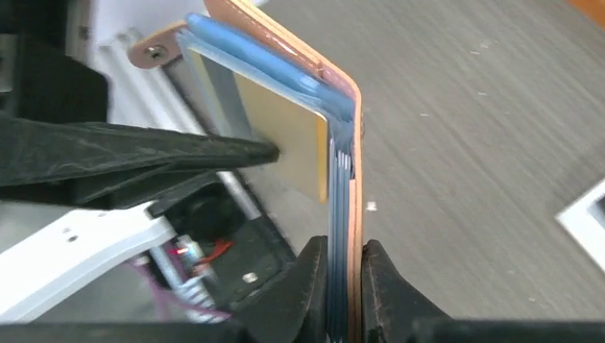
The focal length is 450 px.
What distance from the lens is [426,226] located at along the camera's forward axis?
48.9 centimetres

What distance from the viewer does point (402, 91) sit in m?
0.546

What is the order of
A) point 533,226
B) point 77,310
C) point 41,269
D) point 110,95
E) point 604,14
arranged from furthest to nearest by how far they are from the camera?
1. point 77,310
2. point 604,14
3. point 533,226
4. point 41,269
5. point 110,95

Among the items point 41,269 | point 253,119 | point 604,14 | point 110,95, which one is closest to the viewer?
point 253,119

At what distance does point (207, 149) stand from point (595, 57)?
51.7cm

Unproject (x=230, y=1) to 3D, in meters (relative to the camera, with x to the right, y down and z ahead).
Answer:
(-0.023, -0.054, 0.150)

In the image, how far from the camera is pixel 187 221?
1.442 feet

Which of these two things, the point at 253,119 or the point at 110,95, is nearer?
the point at 253,119

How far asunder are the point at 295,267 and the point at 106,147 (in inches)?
3.13

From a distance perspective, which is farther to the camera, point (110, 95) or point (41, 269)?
point (41, 269)

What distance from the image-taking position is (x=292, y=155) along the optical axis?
0.181m

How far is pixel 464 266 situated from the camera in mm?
466

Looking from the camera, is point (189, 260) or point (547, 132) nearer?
point (547, 132)

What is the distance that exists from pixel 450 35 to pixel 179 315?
46.5 cm

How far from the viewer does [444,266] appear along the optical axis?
0.471m

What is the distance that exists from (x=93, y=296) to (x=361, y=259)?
524mm

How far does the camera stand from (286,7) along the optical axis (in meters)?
0.623

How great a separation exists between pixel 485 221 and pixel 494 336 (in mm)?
483

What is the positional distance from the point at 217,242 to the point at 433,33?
36.5cm

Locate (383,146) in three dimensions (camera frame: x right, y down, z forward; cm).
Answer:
(9.6, -2.9, 53.0)

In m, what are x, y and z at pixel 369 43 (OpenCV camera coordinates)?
(0.087, -0.163, 0.577)

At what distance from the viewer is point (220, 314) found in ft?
1.673

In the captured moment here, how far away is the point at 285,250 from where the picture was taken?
516mm
